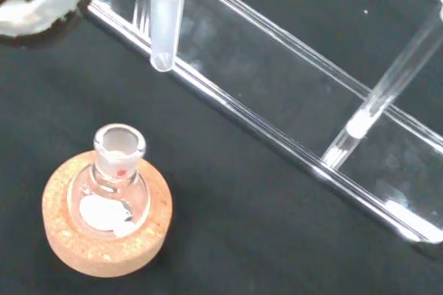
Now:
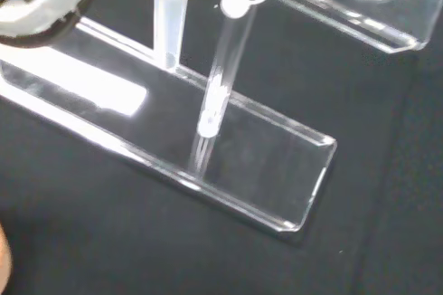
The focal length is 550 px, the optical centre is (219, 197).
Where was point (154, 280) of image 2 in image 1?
[296, 265]
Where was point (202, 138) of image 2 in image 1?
[348, 138]
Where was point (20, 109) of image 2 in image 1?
[182, 82]
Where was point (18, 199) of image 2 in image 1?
[177, 167]
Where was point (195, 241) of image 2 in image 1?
[337, 235]
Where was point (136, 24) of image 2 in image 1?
[291, 19]
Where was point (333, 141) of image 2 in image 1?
out of view
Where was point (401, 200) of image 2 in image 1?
out of view
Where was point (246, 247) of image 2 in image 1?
[384, 250]
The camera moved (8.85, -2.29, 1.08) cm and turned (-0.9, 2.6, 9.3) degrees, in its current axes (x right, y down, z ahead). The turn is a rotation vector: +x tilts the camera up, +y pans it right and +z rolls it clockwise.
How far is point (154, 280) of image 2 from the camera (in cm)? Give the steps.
Match in image 1: (296, 265)
Lens distortion: small
Without the rotation = (296, 265) rotated by (0.9, -2.6, -9.3) degrees = (280, 245)
Parallax in x = 280 − 154 = 126 px
Pixels from centre = 280 − 219 = 61 px
Depth = (focal length × move right − pixels from centre × move ahead) / parallax = (550 × 8.85 − 61 × 1.08) / 126 = (4867.5 − 65.88) / 126 = 4801.62 / 126 = 38.1 cm
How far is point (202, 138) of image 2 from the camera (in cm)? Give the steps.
Match in image 1: (348, 138)
Lens distortion: small
Without the rotation = (348, 138) rotated by (0.9, -2.6, -9.3) degrees = (310, 112)
Parallax in x = 310 − 202 = 108 px
Pixels from centre = 310 − 219 = 91 px
Depth = (focal length × move right − pixels from centre × move ahead) / parallax = (550 × 8.85 − 91 × 1.08) / 108 = (4867.5 − 98.28) / 108 = 4769.22 / 108 = 44.2 cm
